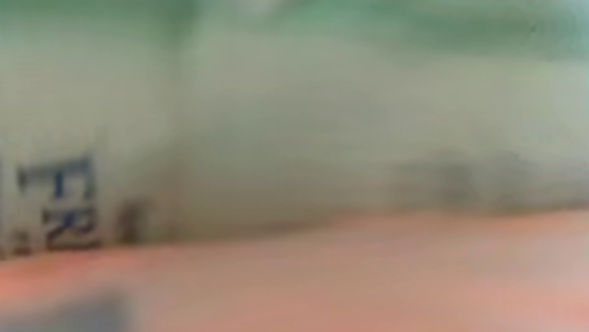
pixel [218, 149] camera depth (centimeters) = 14.9
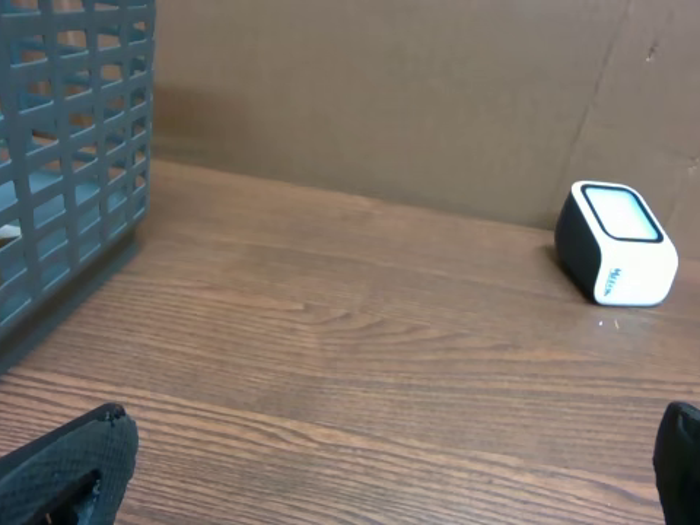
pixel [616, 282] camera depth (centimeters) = 44.5
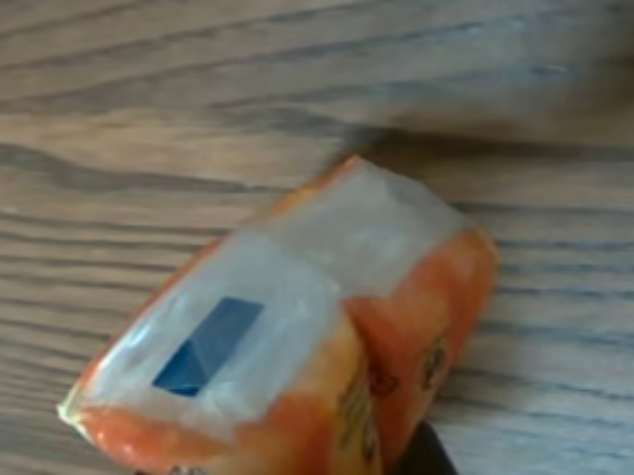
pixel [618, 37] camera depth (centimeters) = 11.7
